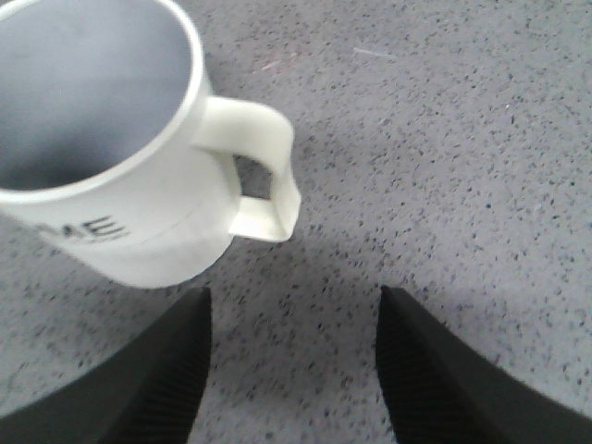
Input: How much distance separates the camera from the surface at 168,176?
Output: 0.134 m
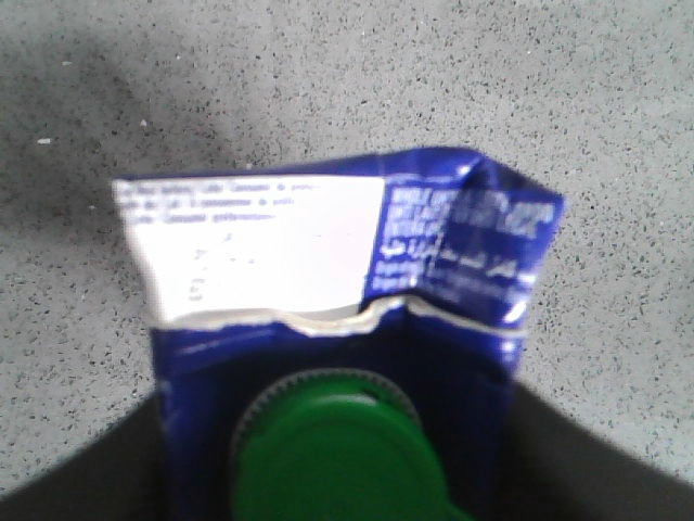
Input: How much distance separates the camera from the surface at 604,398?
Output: 0.285 m
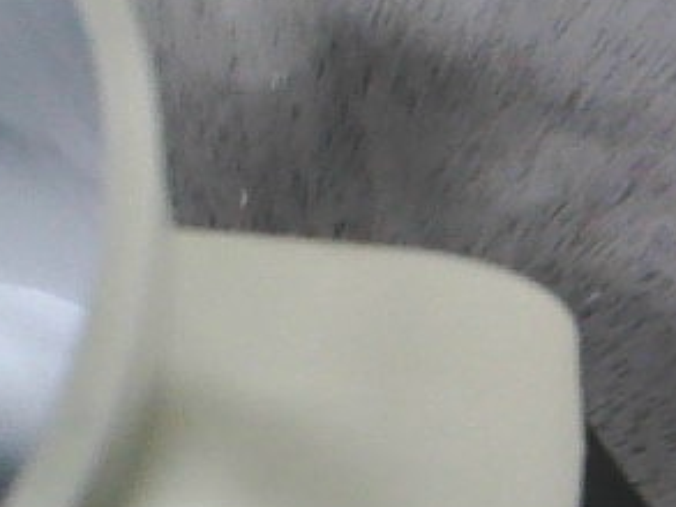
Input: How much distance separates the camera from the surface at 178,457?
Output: 0.081 m
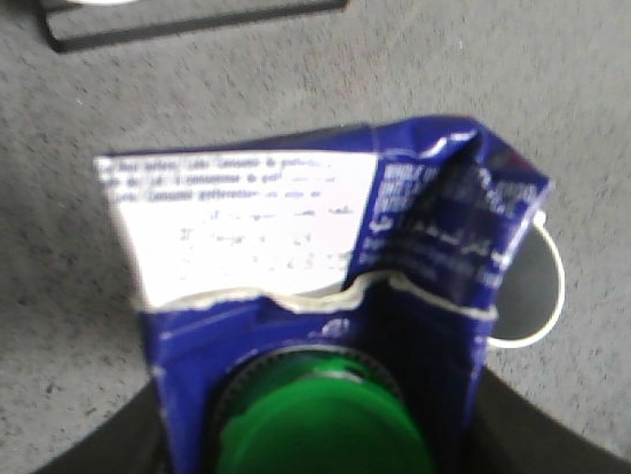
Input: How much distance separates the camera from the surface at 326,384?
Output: 0.075 m
